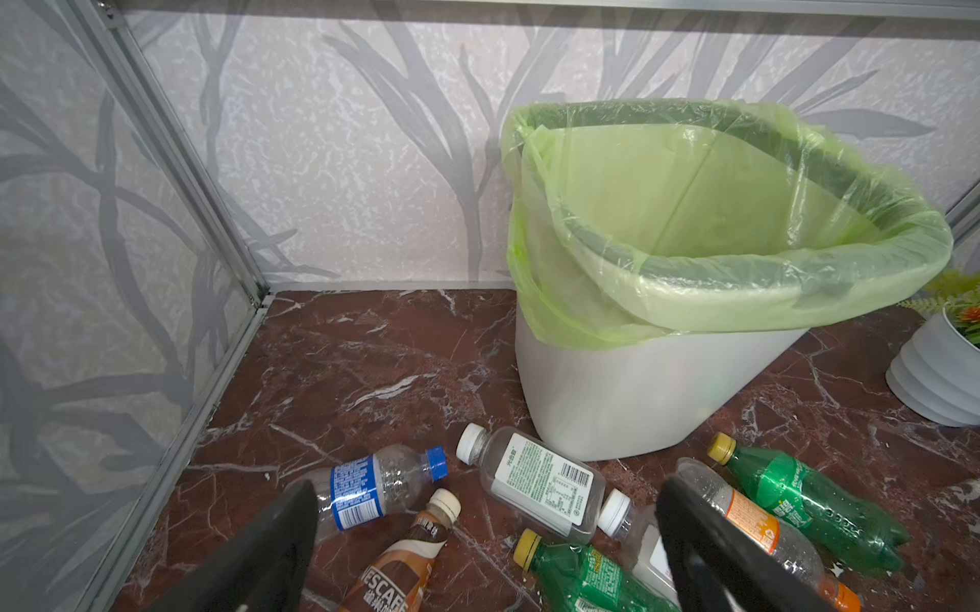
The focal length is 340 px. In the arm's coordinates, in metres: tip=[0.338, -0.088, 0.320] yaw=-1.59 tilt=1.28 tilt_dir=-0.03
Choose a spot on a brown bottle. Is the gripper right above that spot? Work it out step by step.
Brown bottle: at (389, 587)
Spot straight below the gripper: below the image
Offset right in the image ≈ -0.068 m
Offset up in the image ≈ 0.025 m
Image right, in the arm's axes = (cos(yaw), sin(yaw)) = (cos(-1.59), sin(-1.59)) = (-0.019, -1.000)
Image up, in the arm's axes = (-sin(yaw), cos(yaw)) = (1.000, -0.019)
Move = offset right * image right + offset up * image up = -0.068 * (-0.019, -1.000) + 0.025 * (1.000, -0.019) = (0.026, 0.068) m
New position = tip + move = (0.338, -0.088) + (0.026, 0.068) = (0.364, -0.020) m
Distance to move = sqrt(0.026^2 + 0.068^2) = 0.073 m
Lined up (within 0.02 m)? 0.073 >= 0.02, so no
